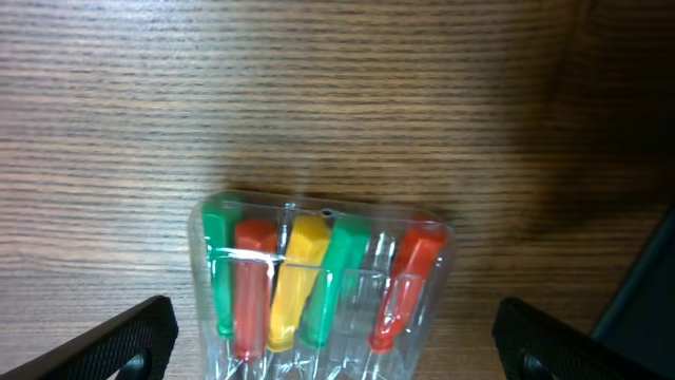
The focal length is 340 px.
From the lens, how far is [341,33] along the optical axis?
0.09 meters

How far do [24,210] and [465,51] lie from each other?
0.14 metres

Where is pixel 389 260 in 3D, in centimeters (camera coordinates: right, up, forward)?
(1.6, -2.1, 10.6)

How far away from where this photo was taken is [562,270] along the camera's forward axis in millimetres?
118

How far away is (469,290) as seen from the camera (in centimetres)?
12.3

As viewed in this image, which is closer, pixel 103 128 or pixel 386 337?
pixel 103 128

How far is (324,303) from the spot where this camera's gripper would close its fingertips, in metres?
0.01

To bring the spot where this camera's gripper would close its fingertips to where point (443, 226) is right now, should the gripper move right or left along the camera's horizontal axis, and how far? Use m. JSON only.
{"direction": "right", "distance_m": 0.035}

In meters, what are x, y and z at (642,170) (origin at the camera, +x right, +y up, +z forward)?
(0.090, 0.006, 0.100)

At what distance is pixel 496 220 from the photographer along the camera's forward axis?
0.358 ft

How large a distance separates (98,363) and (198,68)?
0.230 ft

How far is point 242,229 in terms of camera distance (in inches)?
3.84

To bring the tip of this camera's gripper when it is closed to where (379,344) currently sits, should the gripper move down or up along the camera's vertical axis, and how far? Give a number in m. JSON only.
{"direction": "down", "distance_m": 0.021}

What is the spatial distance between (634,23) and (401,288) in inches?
3.67

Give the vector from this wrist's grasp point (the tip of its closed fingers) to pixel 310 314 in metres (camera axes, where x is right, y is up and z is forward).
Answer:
(-0.008, -0.006, 0.016)

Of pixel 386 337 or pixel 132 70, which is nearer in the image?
pixel 132 70

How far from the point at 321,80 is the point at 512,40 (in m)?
0.05

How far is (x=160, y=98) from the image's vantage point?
0.303 ft

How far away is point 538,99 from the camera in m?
0.09

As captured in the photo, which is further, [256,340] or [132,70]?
[256,340]

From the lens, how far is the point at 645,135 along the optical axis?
9.6 cm

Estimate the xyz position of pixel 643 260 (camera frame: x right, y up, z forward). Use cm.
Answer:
(10.1, -2.3, 11.1)

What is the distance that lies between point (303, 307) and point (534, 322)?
65 millimetres

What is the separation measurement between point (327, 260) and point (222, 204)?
36 mm

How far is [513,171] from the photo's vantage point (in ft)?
0.33
